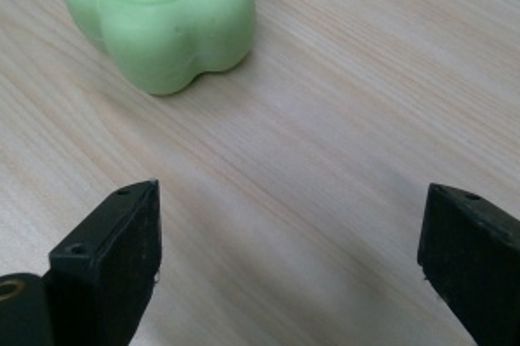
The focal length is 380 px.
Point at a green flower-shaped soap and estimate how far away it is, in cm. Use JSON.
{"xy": [166, 16], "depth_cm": 11.3}
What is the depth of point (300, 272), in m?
0.123
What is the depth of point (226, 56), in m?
0.131
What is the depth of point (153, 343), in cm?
11.7
